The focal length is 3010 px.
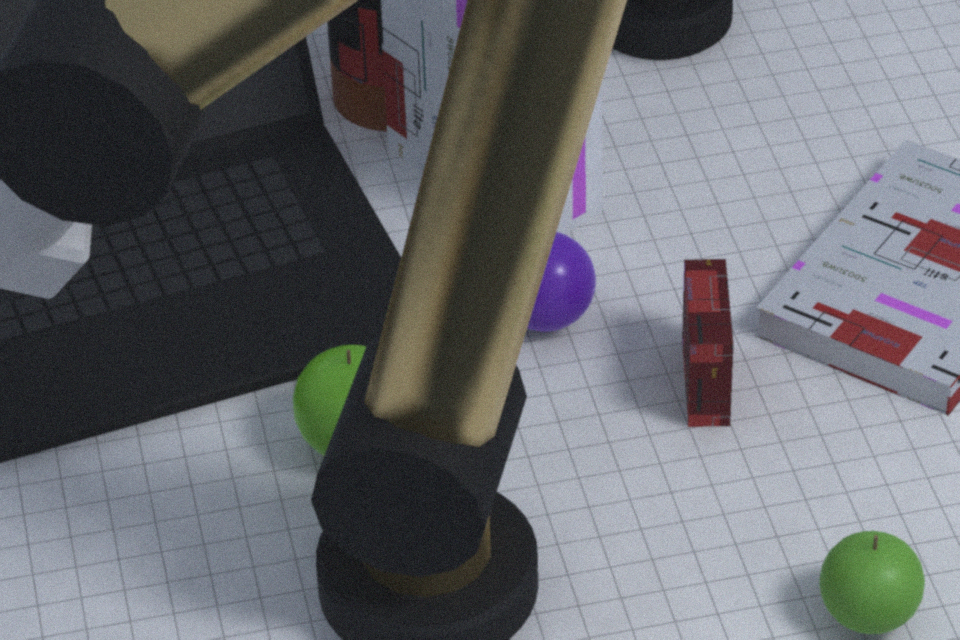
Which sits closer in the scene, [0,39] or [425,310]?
[425,310]

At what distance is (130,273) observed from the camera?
6.598ft

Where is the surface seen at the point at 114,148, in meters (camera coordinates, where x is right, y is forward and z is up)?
(-0.175, 1.443, 0.082)

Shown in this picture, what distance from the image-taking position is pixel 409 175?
2.101 metres

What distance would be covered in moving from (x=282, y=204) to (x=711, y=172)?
29.9 cm

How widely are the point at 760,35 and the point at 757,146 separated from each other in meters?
0.131

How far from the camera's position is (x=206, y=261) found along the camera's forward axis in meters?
2.018

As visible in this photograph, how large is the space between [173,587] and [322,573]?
0.332 ft

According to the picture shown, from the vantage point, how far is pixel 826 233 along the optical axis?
2004 mm

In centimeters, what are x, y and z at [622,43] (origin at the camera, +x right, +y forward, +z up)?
(10.3, 218.9, 20.1)

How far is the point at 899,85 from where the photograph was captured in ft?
7.097

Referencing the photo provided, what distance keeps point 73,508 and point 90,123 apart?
1.585ft

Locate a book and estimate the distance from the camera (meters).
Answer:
[883, 284], 1.964 meters

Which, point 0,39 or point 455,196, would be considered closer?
point 455,196

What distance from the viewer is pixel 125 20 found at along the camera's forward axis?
144.0cm

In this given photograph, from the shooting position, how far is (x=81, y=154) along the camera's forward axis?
1.451 metres

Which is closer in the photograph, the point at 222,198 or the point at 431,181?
the point at 431,181

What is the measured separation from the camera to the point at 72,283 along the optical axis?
79.00 inches
